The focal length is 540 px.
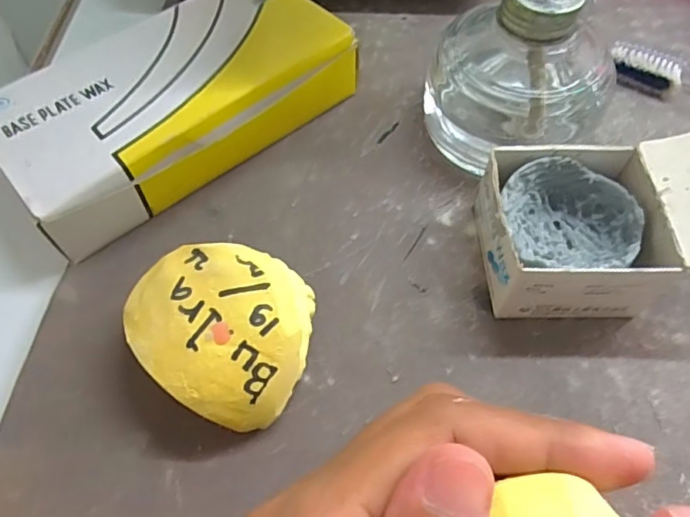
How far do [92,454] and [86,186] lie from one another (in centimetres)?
9.4

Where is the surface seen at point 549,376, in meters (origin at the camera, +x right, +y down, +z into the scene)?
(0.073, 0.042, 0.193)

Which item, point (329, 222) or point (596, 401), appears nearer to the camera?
point (596, 401)

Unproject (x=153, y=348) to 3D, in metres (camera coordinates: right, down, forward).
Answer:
(-0.060, 0.028, 0.170)

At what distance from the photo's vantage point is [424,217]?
0.745ft

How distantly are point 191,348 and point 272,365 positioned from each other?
1.00 inches

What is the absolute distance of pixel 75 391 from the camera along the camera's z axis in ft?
0.62

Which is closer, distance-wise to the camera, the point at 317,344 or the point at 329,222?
the point at 317,344

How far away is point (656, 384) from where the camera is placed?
0.624 feet

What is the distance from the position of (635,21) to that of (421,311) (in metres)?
0.21

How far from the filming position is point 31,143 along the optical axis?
8.25 inches

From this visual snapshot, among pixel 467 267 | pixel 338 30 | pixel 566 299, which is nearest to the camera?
pixel 566 299

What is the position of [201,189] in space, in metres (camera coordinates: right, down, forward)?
(-0.062, -0.030, 0.237)

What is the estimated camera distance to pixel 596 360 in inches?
7.68

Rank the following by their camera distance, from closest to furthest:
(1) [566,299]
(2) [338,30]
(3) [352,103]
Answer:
(1) [566,299] → (2) [338,30] → (3) [352,103]

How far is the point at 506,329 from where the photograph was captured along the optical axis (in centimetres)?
20.3

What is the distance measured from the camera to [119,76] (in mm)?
232

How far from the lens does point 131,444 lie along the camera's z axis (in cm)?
18.0

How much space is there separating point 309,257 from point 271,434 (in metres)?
0.07

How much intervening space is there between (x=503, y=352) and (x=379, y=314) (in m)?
0.05

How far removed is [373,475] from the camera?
0.360 feet

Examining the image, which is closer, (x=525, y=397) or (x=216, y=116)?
(x=525, y=397)

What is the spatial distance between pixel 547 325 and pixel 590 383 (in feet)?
0.08
